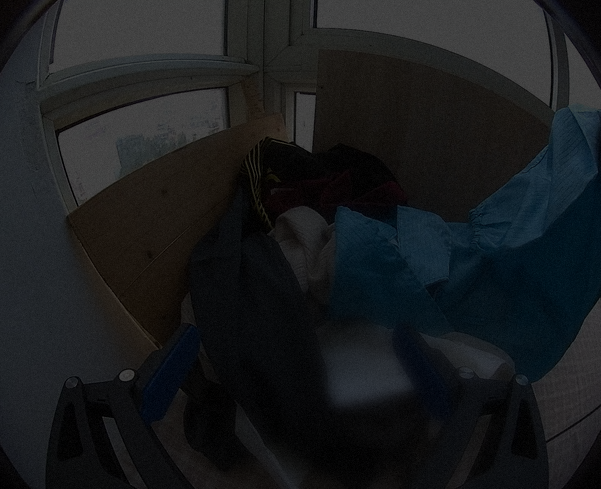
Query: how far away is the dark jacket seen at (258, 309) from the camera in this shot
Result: 179mm.
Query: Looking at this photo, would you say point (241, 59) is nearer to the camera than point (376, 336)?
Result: Nope.
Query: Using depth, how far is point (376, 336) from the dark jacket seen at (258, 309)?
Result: 107mm.
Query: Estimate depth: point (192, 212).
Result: 252mm.
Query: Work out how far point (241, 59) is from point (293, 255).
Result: 392mm.
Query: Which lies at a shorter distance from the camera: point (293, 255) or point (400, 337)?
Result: Point (400, 337).
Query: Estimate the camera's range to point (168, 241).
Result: 223mm.
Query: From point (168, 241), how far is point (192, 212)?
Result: 47mm.
